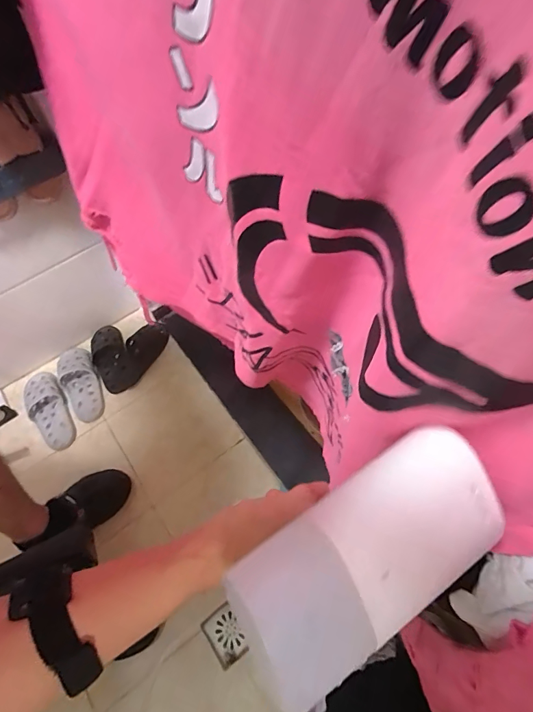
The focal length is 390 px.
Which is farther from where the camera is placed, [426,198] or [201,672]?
[201,672]

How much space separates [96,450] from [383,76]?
116.3 cm

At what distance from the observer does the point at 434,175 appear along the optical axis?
0.165 m

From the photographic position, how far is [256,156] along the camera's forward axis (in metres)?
0.238

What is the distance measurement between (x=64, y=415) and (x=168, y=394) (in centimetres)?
31.0

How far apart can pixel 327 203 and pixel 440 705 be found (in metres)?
0.678

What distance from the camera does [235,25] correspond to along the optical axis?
0.608 feet

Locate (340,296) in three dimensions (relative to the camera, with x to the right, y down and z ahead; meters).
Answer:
(0.061, -0.049, 0.322)

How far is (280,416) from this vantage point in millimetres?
1286

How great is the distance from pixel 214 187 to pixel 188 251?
131 millimetres

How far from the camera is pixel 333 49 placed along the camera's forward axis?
0.161 meters

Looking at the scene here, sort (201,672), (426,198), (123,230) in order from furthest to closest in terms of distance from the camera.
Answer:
1. (201,672)
2. (123,230)
3. (426,198)

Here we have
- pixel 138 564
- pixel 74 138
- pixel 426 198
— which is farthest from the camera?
pixel 74 138

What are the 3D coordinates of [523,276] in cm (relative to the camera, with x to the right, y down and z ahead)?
(8.9, -2.7, 13.6)

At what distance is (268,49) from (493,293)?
0.146 m

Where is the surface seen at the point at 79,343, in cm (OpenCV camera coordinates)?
(-61.6, -4.2, 129.1)

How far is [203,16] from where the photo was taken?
8.02 inches

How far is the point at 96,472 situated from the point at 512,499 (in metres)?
1.043

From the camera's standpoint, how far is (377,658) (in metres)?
0.667

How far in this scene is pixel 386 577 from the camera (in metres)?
0.212

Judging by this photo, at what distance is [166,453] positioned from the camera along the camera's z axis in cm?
113.7

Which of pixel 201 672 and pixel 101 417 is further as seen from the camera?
pixel 101 417

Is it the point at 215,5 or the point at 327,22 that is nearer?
the point at 327,22
